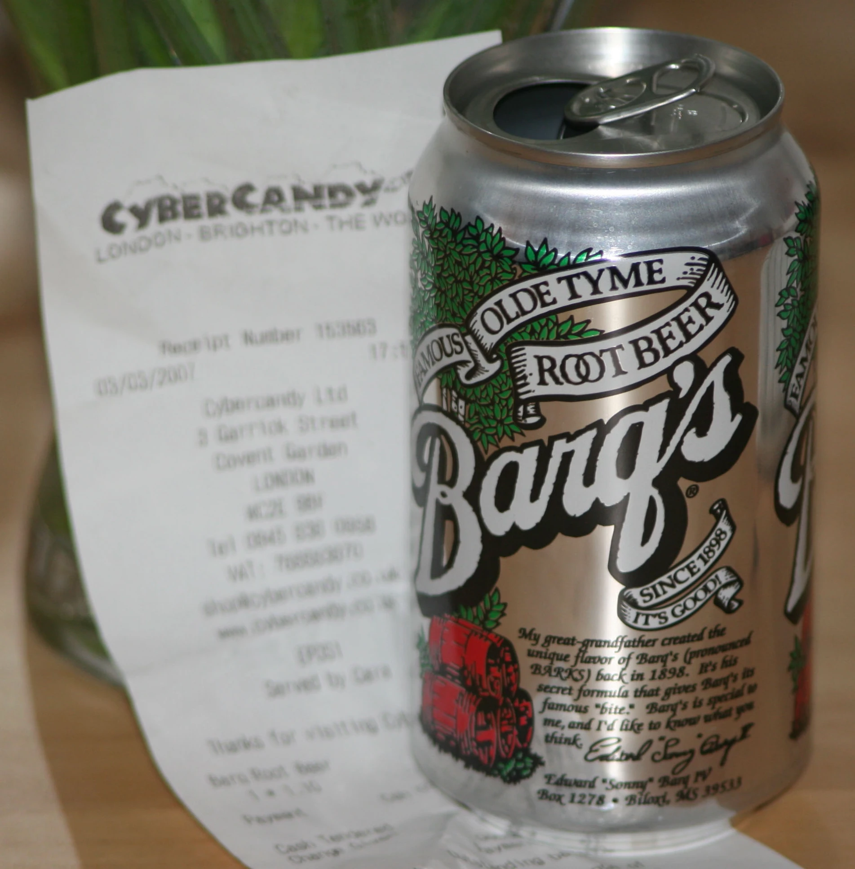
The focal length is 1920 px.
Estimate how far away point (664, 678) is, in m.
0.315
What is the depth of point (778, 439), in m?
0.310
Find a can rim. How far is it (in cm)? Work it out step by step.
Pixel: (610, 160)
Endpoints: (445, 110), (779, 116)
Size in pixels = sqrt((779 - 445)^2 + (116 - 110)^2) = 334 px
Physical size: about 5.0 cm
Distance from the camera = focal length * physical size / size in pixels = 1920 * 5.0 / 334 = 28.7 cm
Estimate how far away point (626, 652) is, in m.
0.313
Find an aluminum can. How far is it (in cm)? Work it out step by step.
Pixel: (610, 436)
Endpoints: (610, 28), (617, 844)
Size in pixels = sqrt((617 - 610)^2 + (844 - 28)^2) = 816 px
Physical size: about 13.1 cm
Distance from the camera = focal length * physical size / size in pixels = 1920 * 13.1 / 816 = 30.8 cm
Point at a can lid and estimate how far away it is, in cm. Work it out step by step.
Pixel: (615, 95)
Endpoints: (445, 95), (782, 98)
Size in pixels = sqrt((782 - 445)^2 + (98 - 95)^2) = 337 px
Physical size: about 5.5 cm
Distance from the camera = focal length * physical size / size in pixels = 1920 * 5.5 / 337 = 31.3 cm
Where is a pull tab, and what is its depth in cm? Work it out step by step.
Pixel: (636, 92)
Endpoints: (564, 116), (714, 66)
Size in pixels = sqrt((714 - 564)^2 + (116 - 66)^2) = 158 px
Physical size: about 2.6 cm
Distance from the camera = focal length * physical size / size in pixels = 1920 * 2.6 / 158 = 31.6 cm
